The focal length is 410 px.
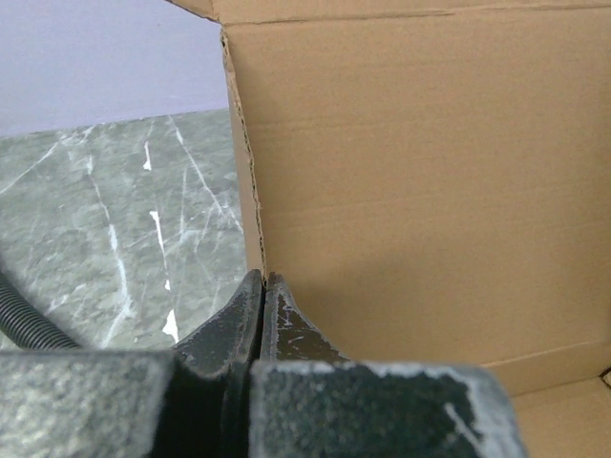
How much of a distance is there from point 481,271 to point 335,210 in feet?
0.313

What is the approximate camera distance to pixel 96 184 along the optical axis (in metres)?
0.400

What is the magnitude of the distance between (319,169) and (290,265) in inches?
1.83

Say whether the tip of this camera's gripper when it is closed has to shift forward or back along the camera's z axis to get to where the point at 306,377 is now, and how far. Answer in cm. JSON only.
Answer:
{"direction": "back", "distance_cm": 11.6}

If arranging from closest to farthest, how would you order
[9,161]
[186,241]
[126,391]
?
1. [126,391]
2. [186,241]
3. [9,161]

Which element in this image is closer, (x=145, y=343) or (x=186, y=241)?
(x=145, y=343)

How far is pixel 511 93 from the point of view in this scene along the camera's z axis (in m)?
0.195

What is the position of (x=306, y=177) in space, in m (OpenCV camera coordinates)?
(0.000, -0.022, 0.182)

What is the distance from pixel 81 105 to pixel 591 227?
48.5 cm

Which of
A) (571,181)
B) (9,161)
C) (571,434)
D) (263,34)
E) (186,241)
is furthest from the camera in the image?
(9,161)

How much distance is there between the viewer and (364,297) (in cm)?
21.3

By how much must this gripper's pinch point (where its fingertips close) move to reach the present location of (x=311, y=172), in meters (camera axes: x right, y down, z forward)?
(0.016, -0.043, 0.033)

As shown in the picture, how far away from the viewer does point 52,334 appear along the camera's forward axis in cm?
27.0

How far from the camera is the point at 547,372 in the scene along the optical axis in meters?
0.282

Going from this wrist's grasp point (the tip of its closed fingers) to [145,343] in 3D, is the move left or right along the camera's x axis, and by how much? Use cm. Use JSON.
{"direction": "left", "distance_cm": 10.4}

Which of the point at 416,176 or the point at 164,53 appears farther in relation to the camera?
the point at 164,53

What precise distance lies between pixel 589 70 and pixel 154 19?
391 millimetres

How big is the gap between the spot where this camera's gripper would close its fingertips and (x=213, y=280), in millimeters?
199

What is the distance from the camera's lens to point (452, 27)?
0.177 m

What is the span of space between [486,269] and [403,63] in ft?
0.395

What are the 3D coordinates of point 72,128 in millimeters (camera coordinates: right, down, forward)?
(-269, -116, 460)

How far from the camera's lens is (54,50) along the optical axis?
404mm

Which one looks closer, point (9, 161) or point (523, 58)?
point (523, 58)

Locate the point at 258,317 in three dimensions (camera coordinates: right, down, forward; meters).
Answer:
(-0.012, 0.021, 0.100)

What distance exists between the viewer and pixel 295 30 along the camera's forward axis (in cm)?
16.2

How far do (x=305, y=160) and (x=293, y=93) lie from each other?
0.028 meters

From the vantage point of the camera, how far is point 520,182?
214mm
